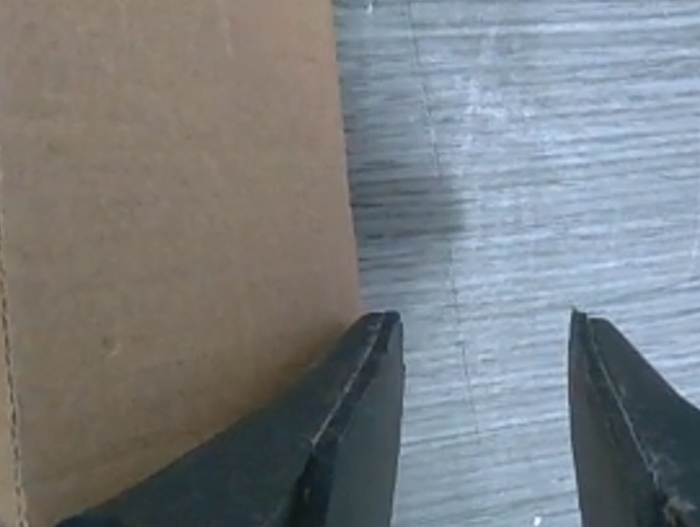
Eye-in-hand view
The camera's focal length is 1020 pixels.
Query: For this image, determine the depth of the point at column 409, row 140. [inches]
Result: Roughly 6.7 inches.
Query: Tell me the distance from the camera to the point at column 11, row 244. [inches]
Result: Roughly 5.0 inches.
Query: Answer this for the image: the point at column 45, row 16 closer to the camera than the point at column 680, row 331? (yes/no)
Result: Yes.
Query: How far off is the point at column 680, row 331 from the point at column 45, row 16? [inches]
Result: Roughly 5.0 inches.
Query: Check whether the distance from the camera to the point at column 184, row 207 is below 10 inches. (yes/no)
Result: Yes.
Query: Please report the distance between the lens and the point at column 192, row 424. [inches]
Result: Roughly 5.5 inches.
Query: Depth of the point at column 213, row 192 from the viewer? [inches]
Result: Roughly 5.5 inches.
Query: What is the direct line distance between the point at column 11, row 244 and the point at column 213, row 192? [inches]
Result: Roughly 1.0 inches.
